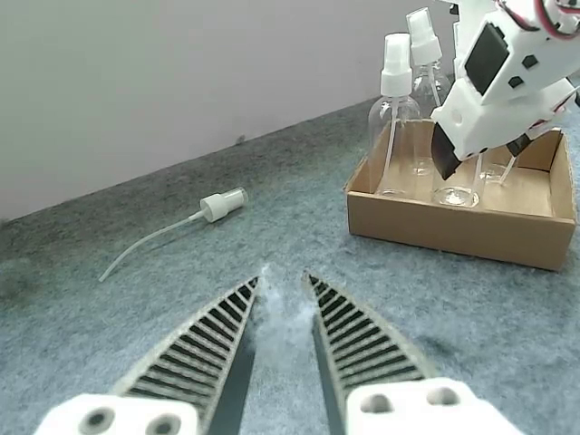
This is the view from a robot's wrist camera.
Looking at the cardboard box near 453,231 and the pale wall near 180,82, the one further back is the pale wall.
Seen from the camera, the spot at pixel 44,27 lies at a depth of 359 millimeters.
The range from the camera to the spot at pixel 263,249 is 336 millimeters.
From where the picture was taken, the spot at pixel 484,131 is about 245 millimeters away.
Along the camera's viewing axis, the spot at pixel 342,244 is 331 millimeters out.
Relative to the camera, the spot at pixel 157,117 sits at a depth of 445 millimeters.
